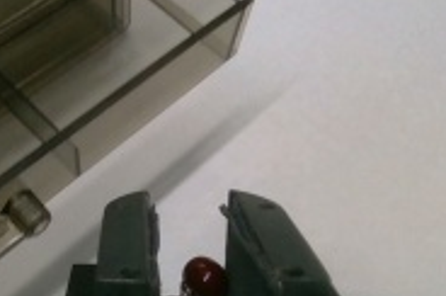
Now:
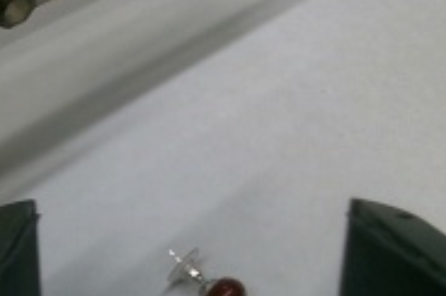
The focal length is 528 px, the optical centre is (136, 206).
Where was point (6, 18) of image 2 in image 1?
[35, 232]
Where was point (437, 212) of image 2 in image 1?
[354, 294]
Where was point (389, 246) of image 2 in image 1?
on the gripper
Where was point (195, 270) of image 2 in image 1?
out of view
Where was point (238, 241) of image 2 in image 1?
out of view
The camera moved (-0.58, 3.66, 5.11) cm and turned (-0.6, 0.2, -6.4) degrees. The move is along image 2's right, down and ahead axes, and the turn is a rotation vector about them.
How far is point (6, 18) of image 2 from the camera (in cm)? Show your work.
Match in image 1: (35, 232)
Lens distortion: small
Without the rotation = (35, 232) rotated by (0.6, -0.2, 6.4) degrees = (31, 215)
Shift in y = 215 − 18 = 197 px
Pixels from centre = 215 − 206 = 9 px
Depth = (focal length × move down − pixels from centre × move ahead) / shift = (528 × 3.66 − 9 × 5.11) / 197 = (1932.48 − 45.99) / 197 = 1886.49 / 197 = 9.6 cm
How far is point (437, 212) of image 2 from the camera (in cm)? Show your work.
Match in image 1: (354, 294)
Lens distortion: small
Without the rotation = (354, 294) rotated by (0.6, -0.2, 6.4) degrees = (341, 312)
Shift in y = 312 − 212 = 100 px
Pixels from centre = 312 − 206 = 106 px
Depth = (focal length × move down − pixels from centre × move ahead) / shift = (528 × 3.66 − 106 × 5.11) / 100 = (1932.48 − 541.66) / 100 = 1390.82 / 100 = 13.9 cm
